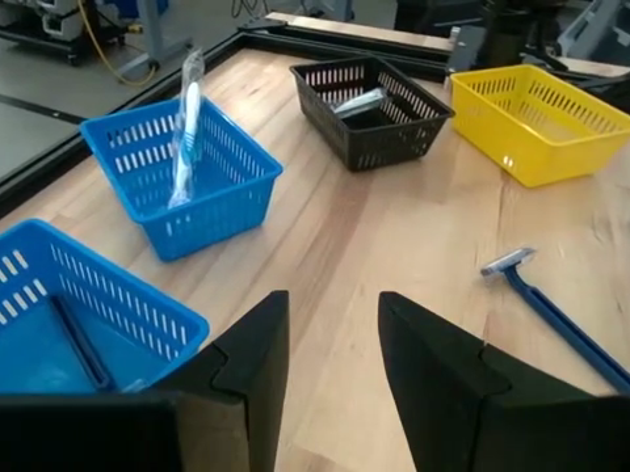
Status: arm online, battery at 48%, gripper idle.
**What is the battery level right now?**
48%.

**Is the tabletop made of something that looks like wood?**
Yes, the tabletop has a light wood-grain look.

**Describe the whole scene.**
Several plastic baskets in blue, black and yellow sit on a light wooden table, some with small items inside. A blue-handled razor lies loose on the right, and dark gripper fingers reach in from the bottom. Behind the table is a grey floor with some equipment and a yellow cable.

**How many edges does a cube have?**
A cube has 12 edges.

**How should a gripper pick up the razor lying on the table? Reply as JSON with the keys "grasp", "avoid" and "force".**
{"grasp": "middle of the handle", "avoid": "the blade head", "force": "gentle but firm"}

**Which is nearer to us in this shot, point (150,293) or the blue bins seen at (209,220)?**
Point (150,293).

